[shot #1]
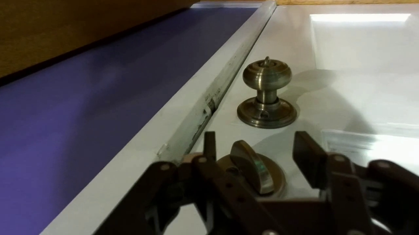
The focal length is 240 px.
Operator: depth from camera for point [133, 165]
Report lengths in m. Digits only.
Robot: 0.198
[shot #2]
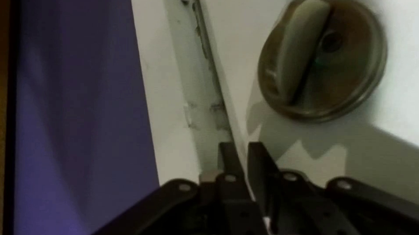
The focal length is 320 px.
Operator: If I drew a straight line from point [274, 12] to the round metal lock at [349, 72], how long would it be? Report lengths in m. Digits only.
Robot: 0.066
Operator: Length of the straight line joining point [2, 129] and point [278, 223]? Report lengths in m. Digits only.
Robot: 0.457
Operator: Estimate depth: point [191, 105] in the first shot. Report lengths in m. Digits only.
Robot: 0.280
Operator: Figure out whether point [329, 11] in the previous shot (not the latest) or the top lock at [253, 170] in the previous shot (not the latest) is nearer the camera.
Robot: top lock at [253, 170] in the previous shot (not the latest)
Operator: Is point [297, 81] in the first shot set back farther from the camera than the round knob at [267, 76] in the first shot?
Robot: Yes
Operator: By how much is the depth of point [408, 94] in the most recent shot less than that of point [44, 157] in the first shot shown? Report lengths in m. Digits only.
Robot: 0.108
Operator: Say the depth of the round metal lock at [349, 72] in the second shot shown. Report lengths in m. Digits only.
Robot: 0.152
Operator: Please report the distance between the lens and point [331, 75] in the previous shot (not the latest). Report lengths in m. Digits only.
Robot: 0.379
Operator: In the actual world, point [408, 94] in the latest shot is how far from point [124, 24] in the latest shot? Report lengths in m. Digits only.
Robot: 0.250
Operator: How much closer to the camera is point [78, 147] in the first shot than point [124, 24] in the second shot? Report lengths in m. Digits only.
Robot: 0.049
